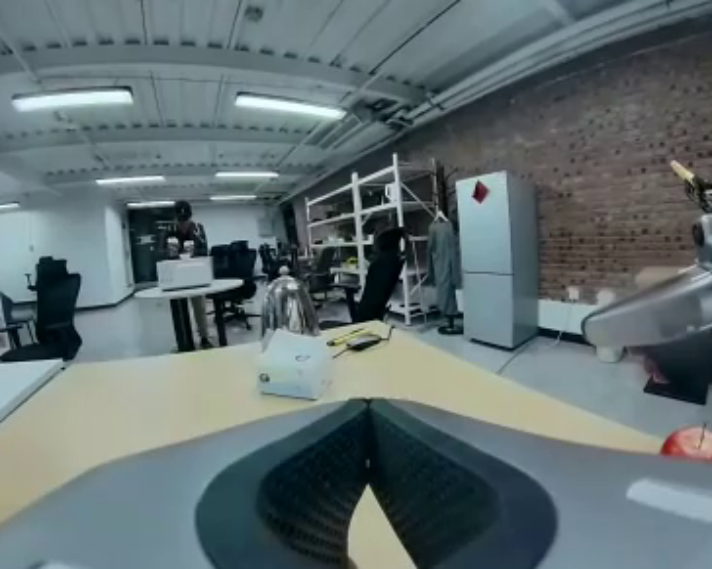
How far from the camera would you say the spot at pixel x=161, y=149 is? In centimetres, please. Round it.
About 396 centimetres from the camera.

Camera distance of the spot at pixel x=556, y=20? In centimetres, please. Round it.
166 centimetres or so.

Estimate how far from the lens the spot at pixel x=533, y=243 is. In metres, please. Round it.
2.39 metres.

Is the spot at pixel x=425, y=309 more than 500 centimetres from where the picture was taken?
nope

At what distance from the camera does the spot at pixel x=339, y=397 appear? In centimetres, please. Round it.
The spot at pixel x=339, y=397 sits about 54 centimetres away.

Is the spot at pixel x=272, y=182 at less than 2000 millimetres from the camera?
nope

